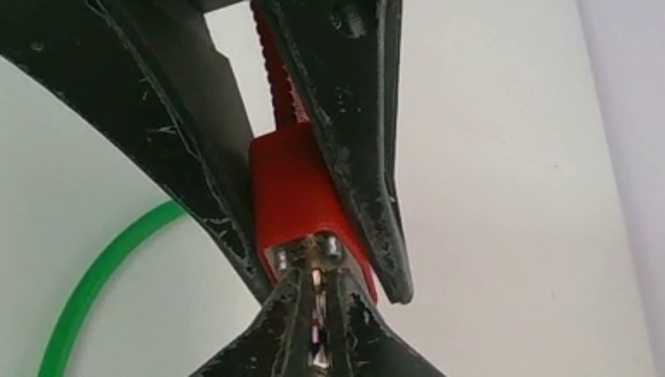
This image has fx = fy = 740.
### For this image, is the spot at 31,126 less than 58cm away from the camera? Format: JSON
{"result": true}

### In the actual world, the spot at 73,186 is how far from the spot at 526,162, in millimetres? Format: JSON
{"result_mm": 459}

